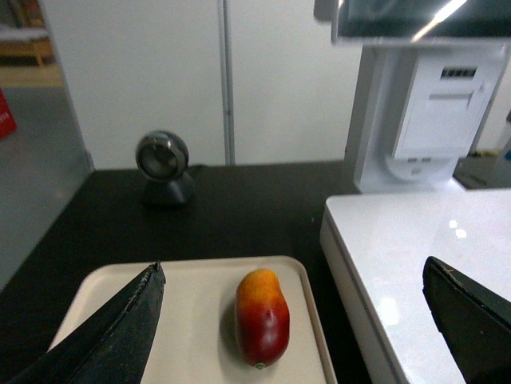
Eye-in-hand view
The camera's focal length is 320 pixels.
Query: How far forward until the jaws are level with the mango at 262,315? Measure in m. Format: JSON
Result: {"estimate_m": 0.148}
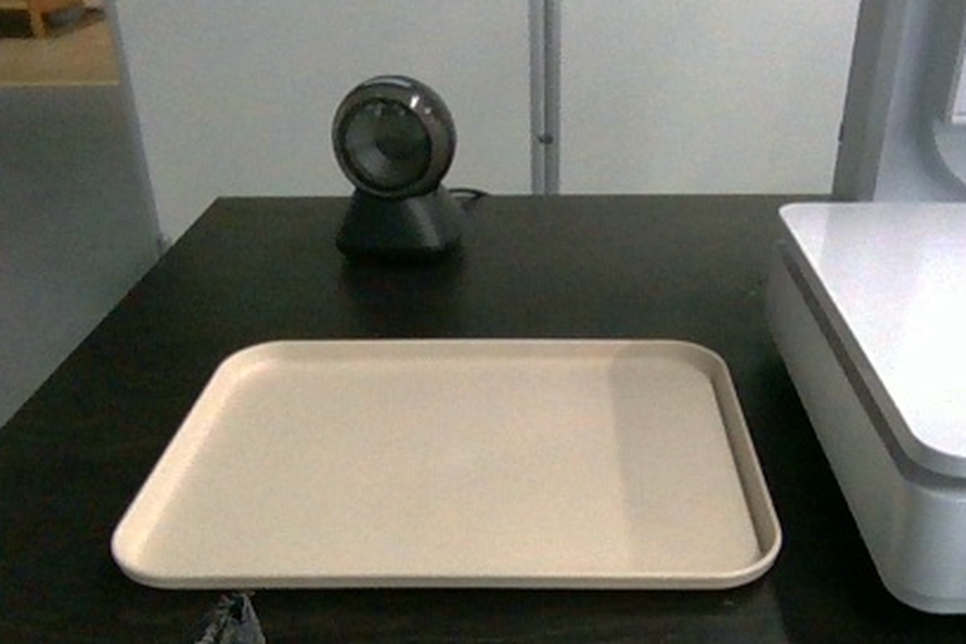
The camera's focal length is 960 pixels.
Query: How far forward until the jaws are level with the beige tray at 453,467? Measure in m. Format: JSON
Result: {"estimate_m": 0.334}
